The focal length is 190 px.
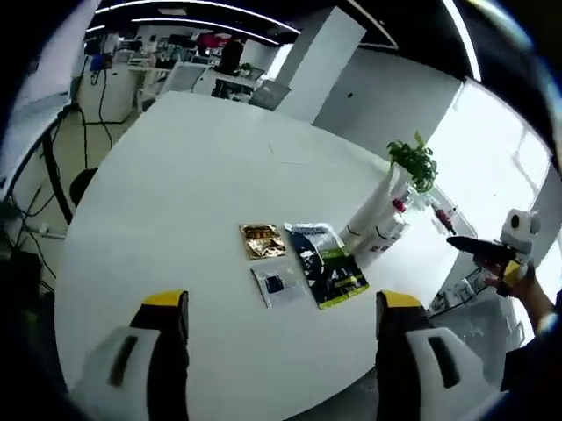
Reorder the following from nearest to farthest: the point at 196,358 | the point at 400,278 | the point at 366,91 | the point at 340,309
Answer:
the point at 196,358
the point at 340,309
the point at 400,278
the point at 366,91

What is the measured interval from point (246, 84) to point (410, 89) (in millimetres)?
2482

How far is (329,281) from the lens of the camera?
0.898 ft

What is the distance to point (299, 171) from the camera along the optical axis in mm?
517

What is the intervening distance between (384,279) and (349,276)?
0.341 feet

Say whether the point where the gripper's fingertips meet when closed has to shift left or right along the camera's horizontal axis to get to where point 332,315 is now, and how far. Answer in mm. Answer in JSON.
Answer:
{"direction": "right", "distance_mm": 71}

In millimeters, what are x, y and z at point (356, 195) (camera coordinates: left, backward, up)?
(-239, -578, 52)

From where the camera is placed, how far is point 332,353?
0.601 feet

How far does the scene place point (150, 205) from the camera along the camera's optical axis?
236 mm

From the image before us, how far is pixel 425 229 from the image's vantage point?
70.4 centimetres

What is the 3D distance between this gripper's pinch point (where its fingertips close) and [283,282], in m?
0.13

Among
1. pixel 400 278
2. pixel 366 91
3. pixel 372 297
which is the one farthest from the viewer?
pixel 366 91

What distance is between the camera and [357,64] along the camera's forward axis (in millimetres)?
2667

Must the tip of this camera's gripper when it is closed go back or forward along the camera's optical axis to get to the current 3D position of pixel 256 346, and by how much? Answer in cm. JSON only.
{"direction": "forward", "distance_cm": 4.1}

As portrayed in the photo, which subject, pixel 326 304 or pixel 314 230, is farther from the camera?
pixel 314 230

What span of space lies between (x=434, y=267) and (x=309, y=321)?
1.836ft

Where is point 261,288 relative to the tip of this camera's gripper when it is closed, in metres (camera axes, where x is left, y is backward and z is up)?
(0.027, -0.100, -0.051)

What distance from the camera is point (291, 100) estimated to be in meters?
2.55

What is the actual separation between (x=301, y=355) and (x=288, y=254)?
0.15 m

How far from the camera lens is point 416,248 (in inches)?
19.83

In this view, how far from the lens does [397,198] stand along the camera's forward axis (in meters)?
0.30

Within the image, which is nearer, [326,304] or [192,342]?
[192,342]

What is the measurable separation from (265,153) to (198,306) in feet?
1.45

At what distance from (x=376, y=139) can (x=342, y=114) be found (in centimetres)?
94.4

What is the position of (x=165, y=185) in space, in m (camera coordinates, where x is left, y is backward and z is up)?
(0.209, -0.277, 0.045)

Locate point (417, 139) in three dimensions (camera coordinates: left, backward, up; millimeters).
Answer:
(-849, -895, 453)

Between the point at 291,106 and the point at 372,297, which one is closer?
the point at 372,297
